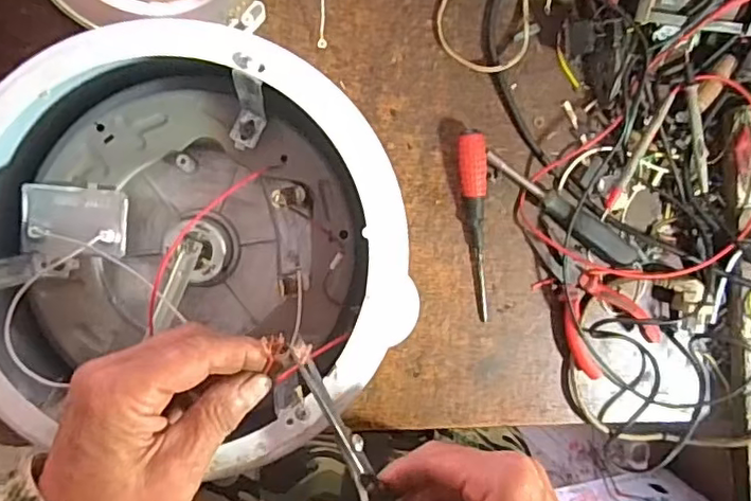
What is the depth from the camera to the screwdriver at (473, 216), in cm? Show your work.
Edge pixels: (470, 131), (484, 323)
Actual span parallel to the image plane ≈ 16.8 cm
Span in the image = √((484 - 470)² + (323 - 131)²) = 193 px
Focal length ≈ 610 px
Distance = focal length · actual span / span in the image = 610 · 16.8 / 193 = 53.1 cm
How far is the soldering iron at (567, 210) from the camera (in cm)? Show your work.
Edge pixels: (487, 156), (641, 267)
Actual span parallel to the image plane ≈ 16.7 cm
Span in the image = √((641 - 487)² + (267 - 156)²) = 190 px
Distance = focal length · actual span / span in the image = 610 · 16.7 / 190 = 53.6 cm
